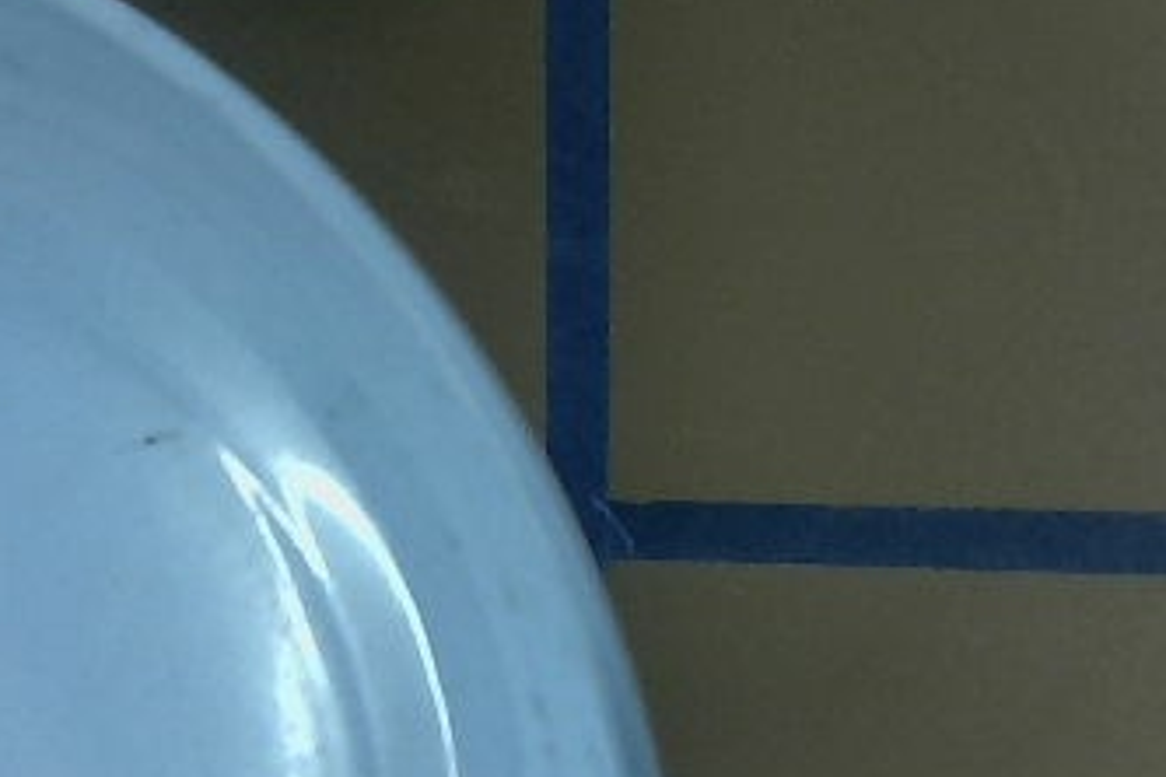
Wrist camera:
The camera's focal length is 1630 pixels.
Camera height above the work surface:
25.2 centimetres
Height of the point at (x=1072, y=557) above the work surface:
0.0 centimetres
